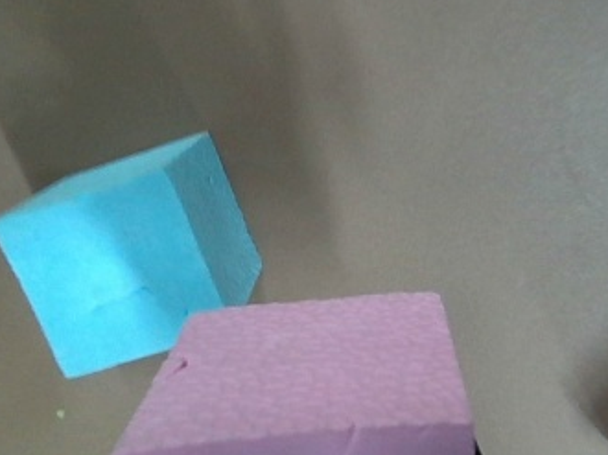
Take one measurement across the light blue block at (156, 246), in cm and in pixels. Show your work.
Real span: about 7.7 cm
Edges: (28, 299), (240, 213)
Apparent span = sqrt((240 - 28)^2 + (299 - 213)^2) = 229 px
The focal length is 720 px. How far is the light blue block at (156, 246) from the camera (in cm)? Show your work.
Distance = focal length * real span / apparent span = 720 * 7.7 / 229 = 24.2 cm
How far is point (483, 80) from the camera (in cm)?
25.9
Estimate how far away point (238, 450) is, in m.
0.116
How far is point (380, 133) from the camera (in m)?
0.267
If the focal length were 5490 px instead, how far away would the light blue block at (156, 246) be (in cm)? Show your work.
Distance = focal length * real span / apparent span = 5490 * 7.7 / 229 = 184.6 cm
